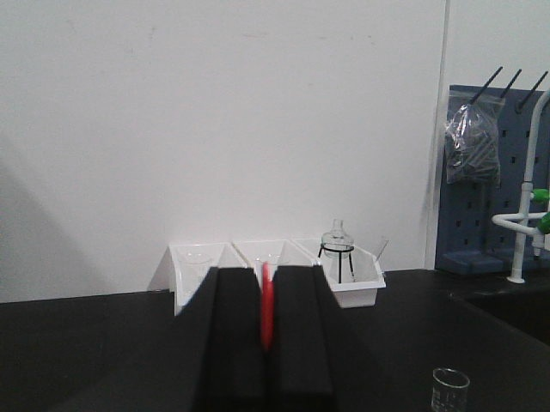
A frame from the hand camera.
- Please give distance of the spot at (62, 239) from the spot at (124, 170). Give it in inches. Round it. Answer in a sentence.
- The real-world distance between the spot at (62, 239) and the spot at (124, 170) is approximately 8in.
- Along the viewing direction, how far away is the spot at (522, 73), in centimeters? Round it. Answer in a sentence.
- In camera coordinates, the spot at (522, 73) has a depth of 127cm.
